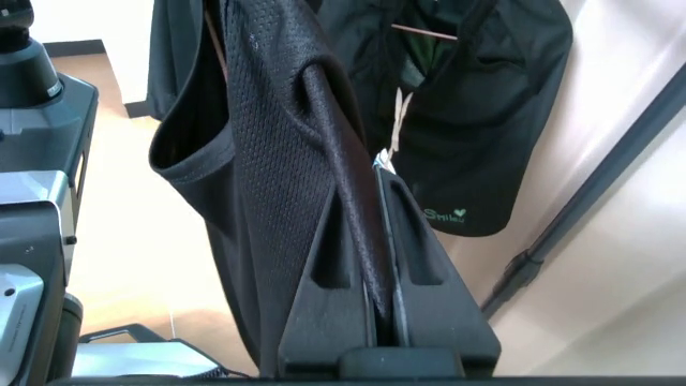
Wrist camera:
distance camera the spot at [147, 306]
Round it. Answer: 108cm
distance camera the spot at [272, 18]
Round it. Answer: 11cm
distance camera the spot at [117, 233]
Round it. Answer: 125cm
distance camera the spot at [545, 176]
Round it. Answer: 66cm
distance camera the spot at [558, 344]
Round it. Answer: 72cm
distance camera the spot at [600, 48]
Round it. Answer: 51cm
